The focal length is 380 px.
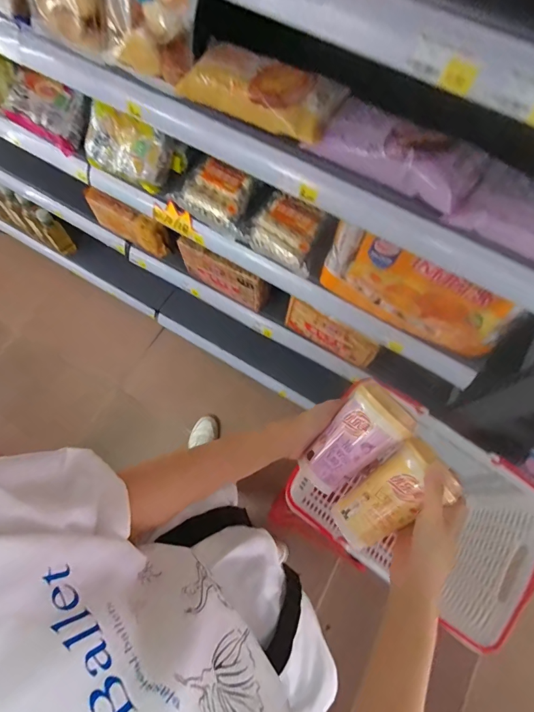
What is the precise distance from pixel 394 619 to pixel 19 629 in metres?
0.322

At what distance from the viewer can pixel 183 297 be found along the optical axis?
1324 mm

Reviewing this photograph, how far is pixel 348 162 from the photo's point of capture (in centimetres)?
47.3

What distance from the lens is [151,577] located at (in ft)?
1.174

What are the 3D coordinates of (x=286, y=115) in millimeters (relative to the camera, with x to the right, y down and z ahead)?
(24, -299, 476)

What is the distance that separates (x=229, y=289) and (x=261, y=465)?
565mm

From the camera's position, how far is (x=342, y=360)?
3.102ft

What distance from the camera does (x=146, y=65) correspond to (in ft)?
1.699

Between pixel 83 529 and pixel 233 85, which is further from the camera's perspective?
pixel 233 85

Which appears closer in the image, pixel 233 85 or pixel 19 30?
pixel 233 85

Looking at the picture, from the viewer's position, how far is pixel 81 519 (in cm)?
30.1

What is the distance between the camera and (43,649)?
21.1 centimetres

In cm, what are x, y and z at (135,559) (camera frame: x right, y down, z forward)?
(-11.6, 18.0, 33.8)

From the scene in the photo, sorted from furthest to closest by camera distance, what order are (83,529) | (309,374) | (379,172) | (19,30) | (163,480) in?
1. (309,374)
2. (19,30)
3. (379,172)
4. (163,480)
5. (83,529)

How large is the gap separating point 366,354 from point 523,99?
0.609 m

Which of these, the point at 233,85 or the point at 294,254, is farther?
the point at 294,254

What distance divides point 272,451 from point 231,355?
3.384 ft

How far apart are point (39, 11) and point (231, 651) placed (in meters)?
0.821

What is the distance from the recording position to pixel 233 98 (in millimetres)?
483

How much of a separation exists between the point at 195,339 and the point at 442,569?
1.198m

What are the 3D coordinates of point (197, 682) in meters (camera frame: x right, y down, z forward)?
(-0.050, 0.235, 0.276)

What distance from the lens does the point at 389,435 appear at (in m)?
0.444

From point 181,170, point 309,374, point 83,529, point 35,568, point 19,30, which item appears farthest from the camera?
point 309,374
